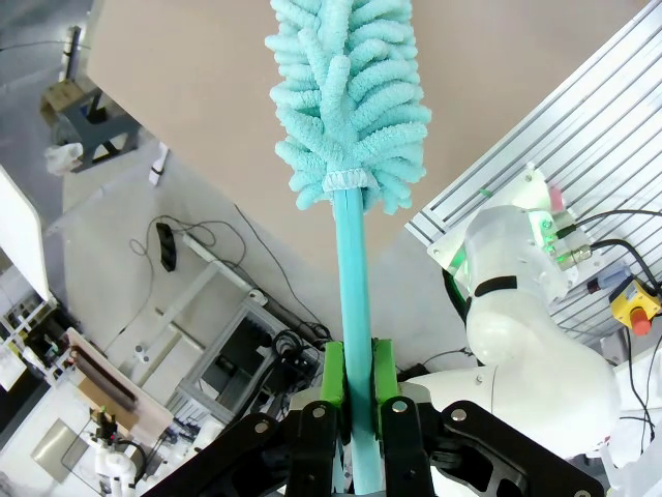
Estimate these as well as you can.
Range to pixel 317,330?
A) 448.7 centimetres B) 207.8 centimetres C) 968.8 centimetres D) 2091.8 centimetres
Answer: B
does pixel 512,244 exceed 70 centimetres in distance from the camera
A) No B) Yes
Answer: A
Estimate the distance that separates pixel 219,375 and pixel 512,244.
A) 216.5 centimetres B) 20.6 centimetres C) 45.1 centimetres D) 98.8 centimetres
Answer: A
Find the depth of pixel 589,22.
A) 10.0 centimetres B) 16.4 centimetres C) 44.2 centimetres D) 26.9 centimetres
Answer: D
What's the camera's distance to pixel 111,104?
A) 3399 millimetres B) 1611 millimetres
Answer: B
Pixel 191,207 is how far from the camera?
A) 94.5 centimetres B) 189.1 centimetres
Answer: B
